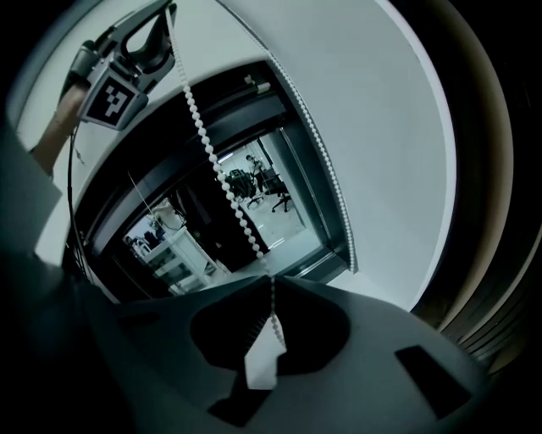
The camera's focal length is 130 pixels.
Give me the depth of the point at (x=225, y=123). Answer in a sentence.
Measured from the camera, the point at (x=225, y=123) is 25.6 cm away.
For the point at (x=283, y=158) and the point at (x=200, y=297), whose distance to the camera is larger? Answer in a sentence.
Between the point at (x=283, y=158) and the point at (x=200, y=297), the more distant from the lens is the point at (x=283, y=158).
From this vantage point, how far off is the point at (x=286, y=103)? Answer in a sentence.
From the viewpoint of this photo, the point at (x=286, y=103) is 25.6 cm away.
